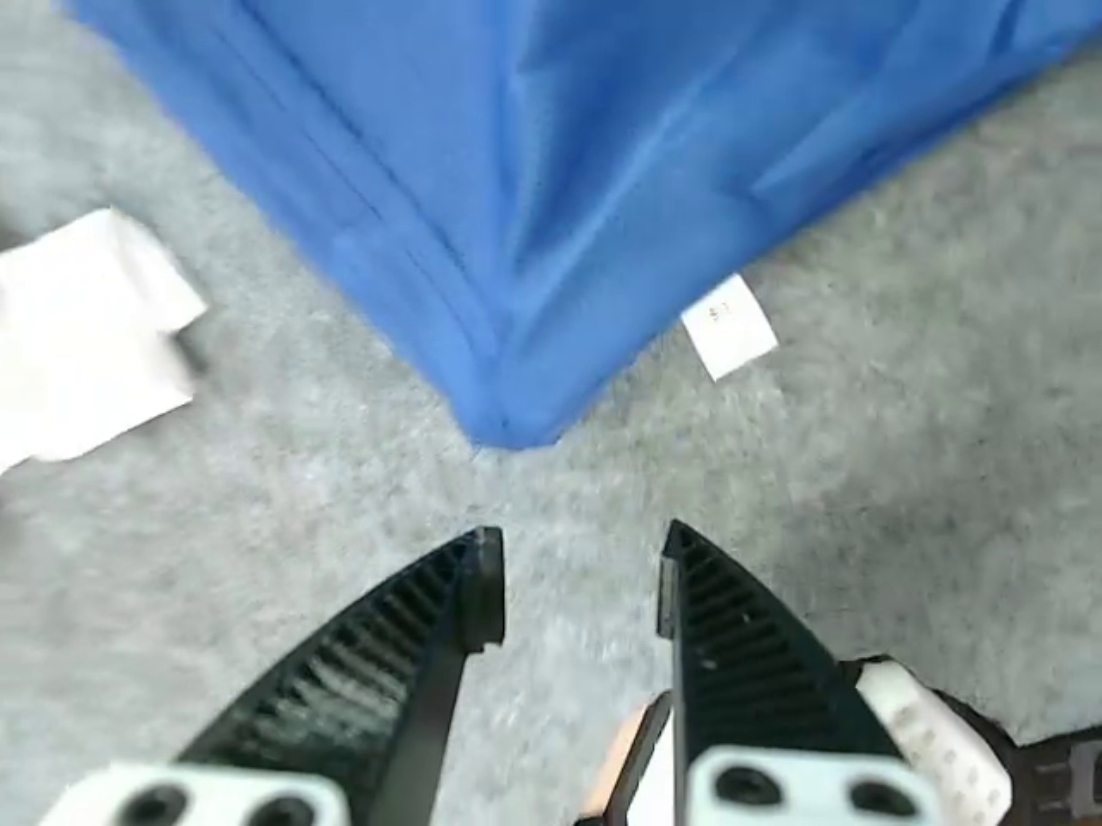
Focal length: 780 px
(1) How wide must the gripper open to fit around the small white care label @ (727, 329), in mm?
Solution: 17mm.
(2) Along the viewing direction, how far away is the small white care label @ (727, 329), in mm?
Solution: 182mm.
